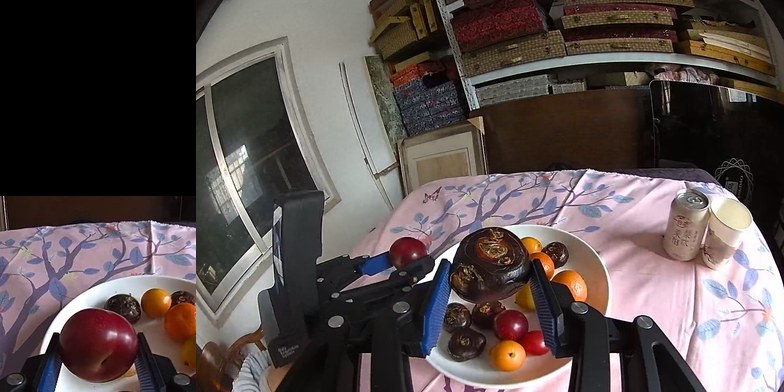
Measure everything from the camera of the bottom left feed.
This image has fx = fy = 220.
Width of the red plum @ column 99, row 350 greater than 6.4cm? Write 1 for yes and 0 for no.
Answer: 0
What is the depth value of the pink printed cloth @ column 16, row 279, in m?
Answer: 0.34
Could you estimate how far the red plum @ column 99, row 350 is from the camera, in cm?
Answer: 9
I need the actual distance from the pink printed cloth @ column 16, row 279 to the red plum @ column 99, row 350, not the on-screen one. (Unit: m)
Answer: 0.29
